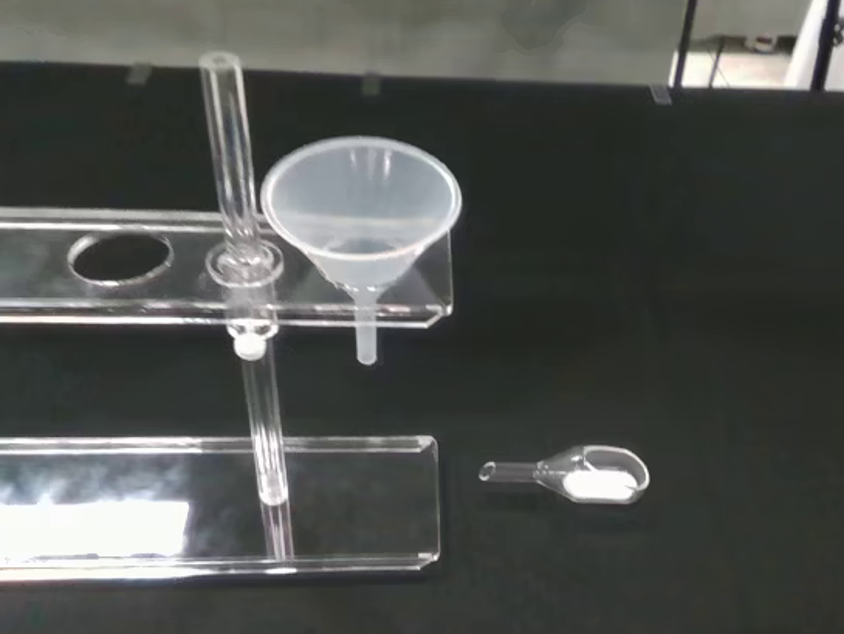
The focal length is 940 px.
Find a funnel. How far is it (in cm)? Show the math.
Location: (363, 203)
Edges: (317, 268), (455, 178)
Apparent size = √((455 − 317)² + (268 − 178)²) = 165 px
Physical size ≈ 7.9 cm
Distance from the camera = focal length × physical size / apparent size = 940 × 7.9 / 165 = 45.0 cm
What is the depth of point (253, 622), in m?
0.512
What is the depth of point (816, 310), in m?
0.763
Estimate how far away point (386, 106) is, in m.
0.956
